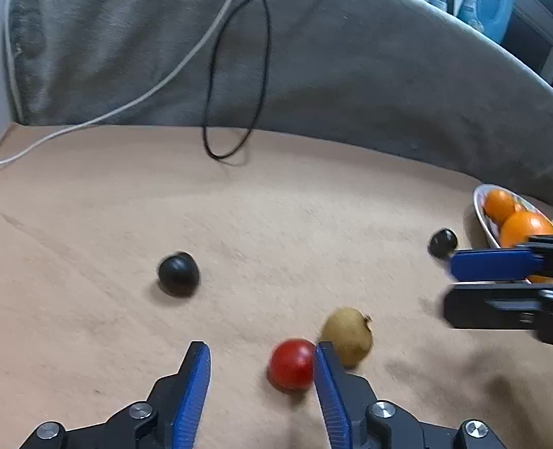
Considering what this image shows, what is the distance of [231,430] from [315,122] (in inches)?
11.67

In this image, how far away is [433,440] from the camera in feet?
0.20

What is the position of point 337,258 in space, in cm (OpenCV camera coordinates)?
(4.1, 2.2, 21.1)

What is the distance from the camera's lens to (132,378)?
0.12 m

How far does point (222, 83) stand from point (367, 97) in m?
0.15

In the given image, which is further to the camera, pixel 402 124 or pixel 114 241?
pixel 402 124

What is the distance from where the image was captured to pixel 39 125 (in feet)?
0.88

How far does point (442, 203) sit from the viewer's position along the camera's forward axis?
305 mm

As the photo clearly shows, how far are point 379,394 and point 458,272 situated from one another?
8.7 centimetres

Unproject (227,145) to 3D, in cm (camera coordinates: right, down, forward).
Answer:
(-4.5, -7.5, 28.8)

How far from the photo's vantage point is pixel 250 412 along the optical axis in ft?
0.41

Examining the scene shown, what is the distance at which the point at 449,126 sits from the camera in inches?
13.22

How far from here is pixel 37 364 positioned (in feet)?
0.37

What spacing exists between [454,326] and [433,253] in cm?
13.7

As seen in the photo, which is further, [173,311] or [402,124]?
[402,124]

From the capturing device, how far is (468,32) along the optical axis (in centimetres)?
25.3

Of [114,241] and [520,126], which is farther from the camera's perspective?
[520,126]

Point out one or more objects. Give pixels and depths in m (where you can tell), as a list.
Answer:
- red tomato [290, 365]: 0.131 m
- desk [72, 214]: 0.188 m
- black cable [263, 54]
- grey blanket [320, 54]: 0.275 m
- yellow-brown fruit [349, 336]: 0.143 m
- white cable [103, 117]
